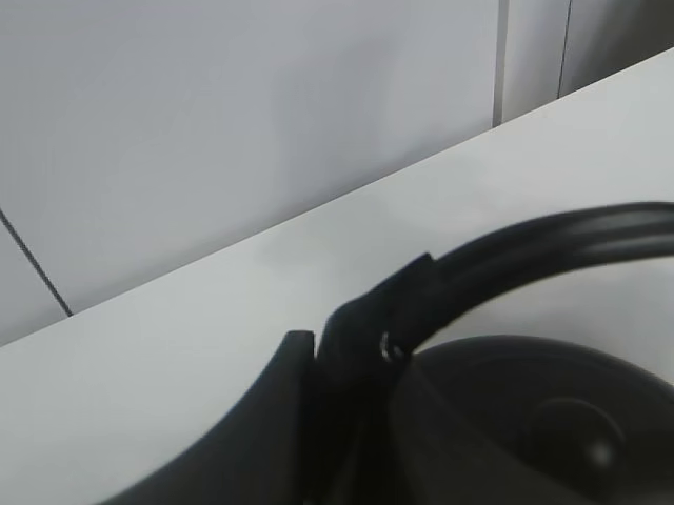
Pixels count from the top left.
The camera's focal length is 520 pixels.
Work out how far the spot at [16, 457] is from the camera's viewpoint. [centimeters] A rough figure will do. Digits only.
30
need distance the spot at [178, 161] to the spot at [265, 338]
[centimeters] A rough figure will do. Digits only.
14
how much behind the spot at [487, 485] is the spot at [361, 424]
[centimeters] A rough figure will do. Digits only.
3
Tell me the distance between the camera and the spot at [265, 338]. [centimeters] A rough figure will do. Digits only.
34
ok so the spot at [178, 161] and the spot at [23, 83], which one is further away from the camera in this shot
spot at [178, 161]
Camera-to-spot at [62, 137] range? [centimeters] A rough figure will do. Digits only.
32
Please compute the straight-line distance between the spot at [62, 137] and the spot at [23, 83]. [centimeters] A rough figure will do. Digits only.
4
